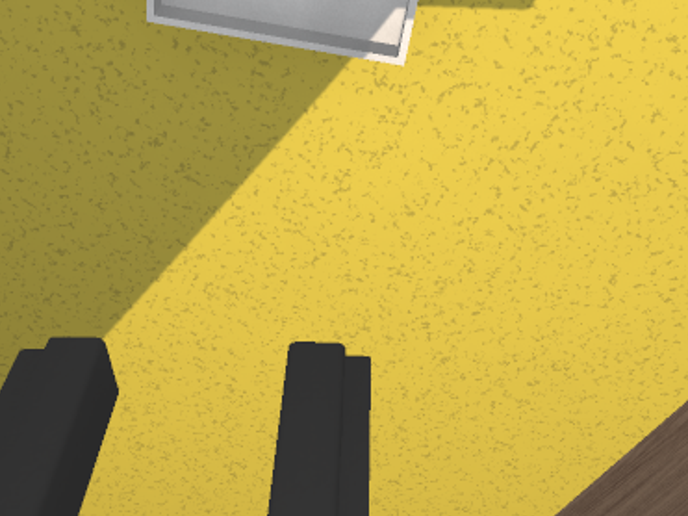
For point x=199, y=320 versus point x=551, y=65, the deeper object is point x=199, y=320.
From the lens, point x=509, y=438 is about 47.2cm away.
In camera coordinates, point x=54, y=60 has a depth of 32.1cm.
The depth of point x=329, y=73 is 31.5cm.
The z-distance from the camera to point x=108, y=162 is 35.5cm.
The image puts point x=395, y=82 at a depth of 31.5cm.
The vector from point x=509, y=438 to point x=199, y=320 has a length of 19.9cm.
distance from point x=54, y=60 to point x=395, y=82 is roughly 14.4cm
